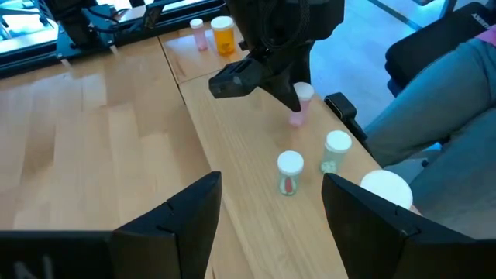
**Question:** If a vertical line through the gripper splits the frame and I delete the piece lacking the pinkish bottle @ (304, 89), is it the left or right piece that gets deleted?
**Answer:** Left

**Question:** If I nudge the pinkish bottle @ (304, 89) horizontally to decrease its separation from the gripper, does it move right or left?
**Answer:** Left

